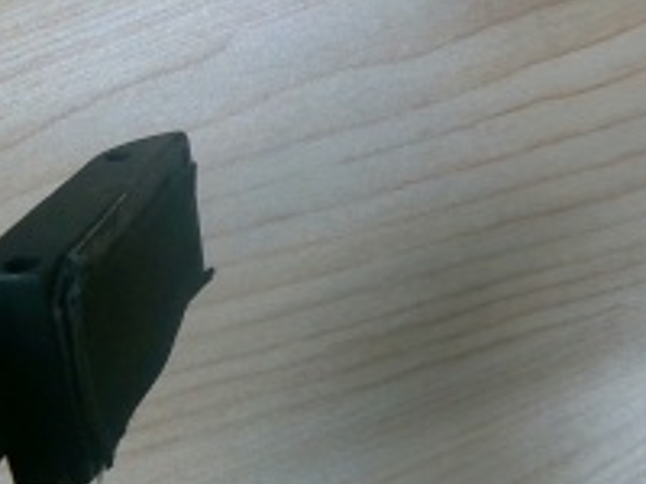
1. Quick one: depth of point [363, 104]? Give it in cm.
15.5 centimetres.
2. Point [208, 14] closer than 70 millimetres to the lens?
No.
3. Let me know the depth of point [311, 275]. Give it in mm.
154 millimetres.
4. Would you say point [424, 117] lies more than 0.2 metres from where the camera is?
No.
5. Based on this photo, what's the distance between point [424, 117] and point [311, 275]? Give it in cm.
4.3 centimetres.
